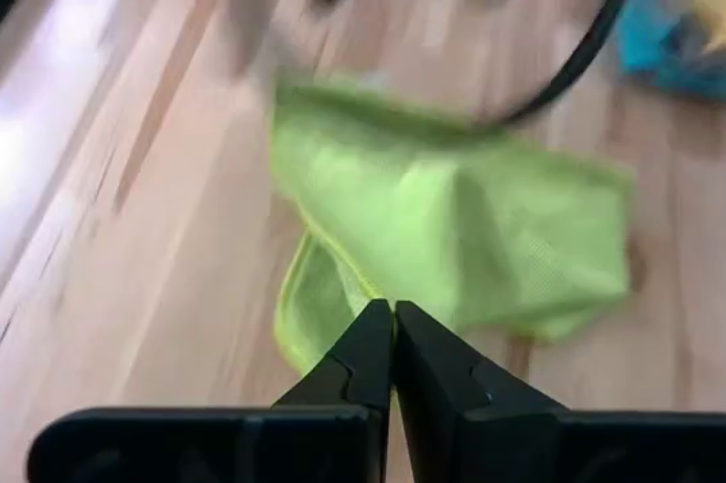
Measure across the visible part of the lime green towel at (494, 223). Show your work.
True span ≈ 20.3 cm
Edges: (308, 228), (625, 220)
Apparent span = √((625 - 308)² + (228 - 220)²) = 317 px
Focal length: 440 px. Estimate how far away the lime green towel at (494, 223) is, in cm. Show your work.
Distance = focal length · true span / apparent span = 440 · 20.3 / 317 = 28.2 cm
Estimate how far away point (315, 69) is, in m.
0.317
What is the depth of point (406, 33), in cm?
33.4
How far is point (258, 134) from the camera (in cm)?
29.7
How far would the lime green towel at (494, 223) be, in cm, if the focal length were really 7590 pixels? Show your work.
Distance = focal length · true span / apparent span = 7590 · 20.3 / 317 = 486.0 cm
